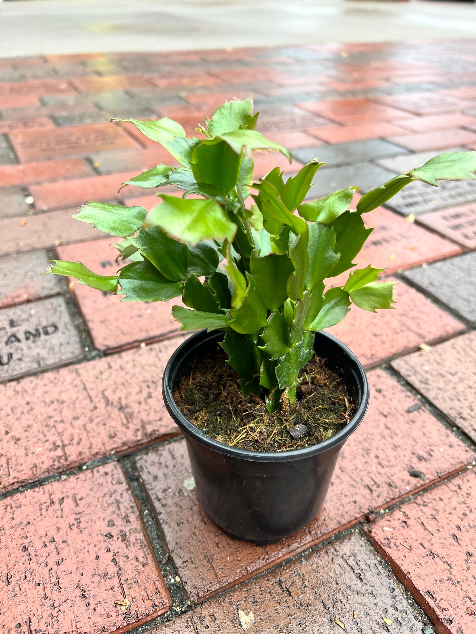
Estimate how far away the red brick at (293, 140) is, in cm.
77.5
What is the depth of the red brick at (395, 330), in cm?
43.1
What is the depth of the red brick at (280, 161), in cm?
68.6
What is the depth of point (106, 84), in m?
1.049
